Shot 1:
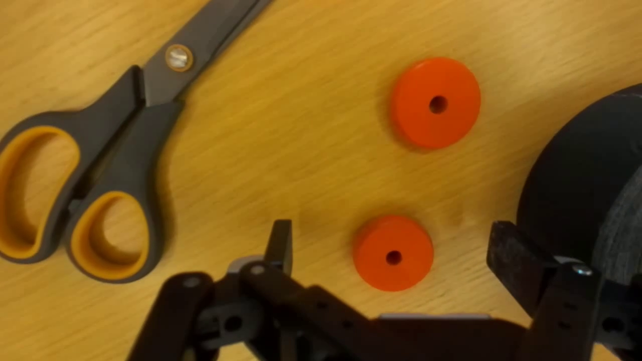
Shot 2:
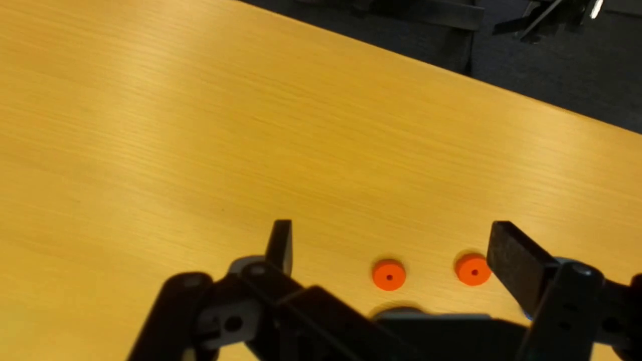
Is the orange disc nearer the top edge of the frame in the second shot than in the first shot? No.
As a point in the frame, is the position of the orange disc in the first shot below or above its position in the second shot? Above.
